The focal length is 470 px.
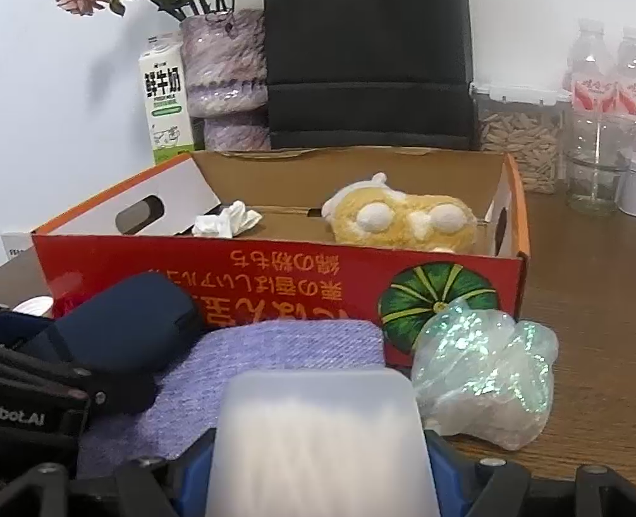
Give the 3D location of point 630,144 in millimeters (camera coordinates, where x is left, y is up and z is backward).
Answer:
(-368, 150, -460)

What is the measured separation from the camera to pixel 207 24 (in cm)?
56.3

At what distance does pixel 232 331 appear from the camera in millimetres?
228

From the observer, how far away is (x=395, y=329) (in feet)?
0.767

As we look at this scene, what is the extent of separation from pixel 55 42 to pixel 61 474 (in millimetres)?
1049

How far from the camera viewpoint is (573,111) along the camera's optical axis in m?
0.473

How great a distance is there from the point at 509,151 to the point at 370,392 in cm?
47.0

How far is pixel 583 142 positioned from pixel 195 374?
482 millimetres

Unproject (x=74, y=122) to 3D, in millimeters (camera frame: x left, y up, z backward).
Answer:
(519, 310, -893)

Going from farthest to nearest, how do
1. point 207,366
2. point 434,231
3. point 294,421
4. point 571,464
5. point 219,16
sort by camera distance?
point 219,16 → point 434,231 → point 207,366 → point 571,464 → point 294,421

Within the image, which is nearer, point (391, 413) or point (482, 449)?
point (391, 413)

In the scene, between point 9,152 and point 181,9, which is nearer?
point 181,9

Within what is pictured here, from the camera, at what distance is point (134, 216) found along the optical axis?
401mm

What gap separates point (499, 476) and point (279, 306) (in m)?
0.181

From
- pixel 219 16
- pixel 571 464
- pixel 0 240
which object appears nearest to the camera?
pixel 571 464

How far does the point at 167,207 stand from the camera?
0.441m

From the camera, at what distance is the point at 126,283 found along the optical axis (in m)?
0.236

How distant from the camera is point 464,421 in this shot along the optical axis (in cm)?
17.2

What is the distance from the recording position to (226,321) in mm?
271

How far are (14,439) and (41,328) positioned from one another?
0.115m

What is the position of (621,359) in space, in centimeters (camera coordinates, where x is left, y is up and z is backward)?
(-18.1, -5.3, -23.3)

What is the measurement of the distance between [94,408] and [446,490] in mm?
130
